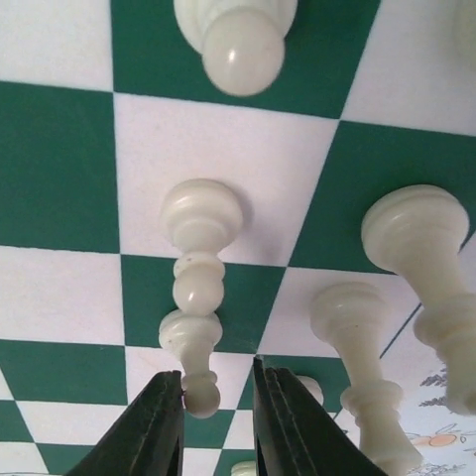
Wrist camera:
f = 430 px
**Question:** Fingertips: closer than 5 centimetres to the board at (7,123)?
A: No
B: Yes
**Answer:** A

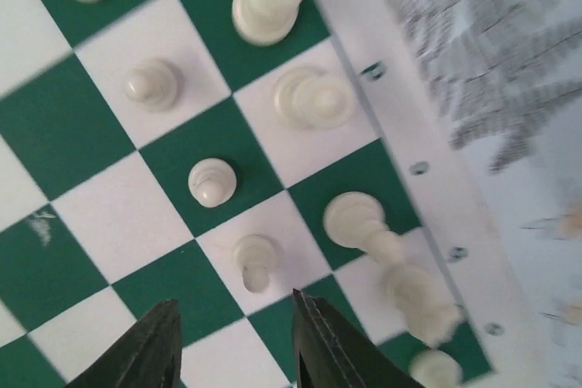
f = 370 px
**Question:** Fingertips: closer than 3 centimetres to the pawn at (152,80)?
A: No
B: Yes
**Answer:** A

